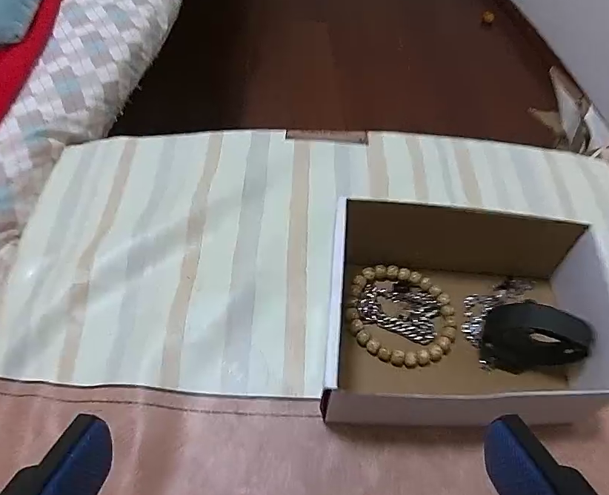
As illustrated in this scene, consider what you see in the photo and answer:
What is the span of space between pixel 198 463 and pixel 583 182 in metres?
0.403

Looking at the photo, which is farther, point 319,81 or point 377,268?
point 319,81

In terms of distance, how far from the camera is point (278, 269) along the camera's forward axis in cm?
31.8

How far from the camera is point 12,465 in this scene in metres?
0.227

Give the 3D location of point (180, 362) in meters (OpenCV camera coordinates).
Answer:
(-0.080, 0.073, 0.277)

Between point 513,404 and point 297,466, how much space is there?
0.127 m

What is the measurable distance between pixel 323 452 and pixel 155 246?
19.1 cm

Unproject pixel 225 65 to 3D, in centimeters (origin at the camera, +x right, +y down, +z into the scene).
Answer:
(-22.6, -53.3, 123.6)

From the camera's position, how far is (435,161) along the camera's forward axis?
0.384m

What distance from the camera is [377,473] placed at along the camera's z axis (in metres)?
0.240

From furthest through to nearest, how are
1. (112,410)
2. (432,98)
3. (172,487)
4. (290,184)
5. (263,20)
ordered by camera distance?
(263,20)
(432,98)
(290,184)
(112,410)
(172,487)

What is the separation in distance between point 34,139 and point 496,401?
1.464ft

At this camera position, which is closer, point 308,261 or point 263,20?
point 308,261

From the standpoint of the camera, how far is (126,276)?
31.3 centimetres

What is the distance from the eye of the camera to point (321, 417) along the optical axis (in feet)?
0.852

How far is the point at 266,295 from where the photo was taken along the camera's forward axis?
0.307 m

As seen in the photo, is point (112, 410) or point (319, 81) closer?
point (112, 410)

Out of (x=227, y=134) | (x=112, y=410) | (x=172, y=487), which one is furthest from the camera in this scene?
(x=227, y=134)

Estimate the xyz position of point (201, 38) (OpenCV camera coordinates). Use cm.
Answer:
(-32.6, -68.0, 133.6)

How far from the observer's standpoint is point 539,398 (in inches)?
7.99

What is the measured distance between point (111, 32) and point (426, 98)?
2.866ft

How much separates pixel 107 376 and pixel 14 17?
50.1cm

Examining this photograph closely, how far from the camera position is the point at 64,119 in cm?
42.2
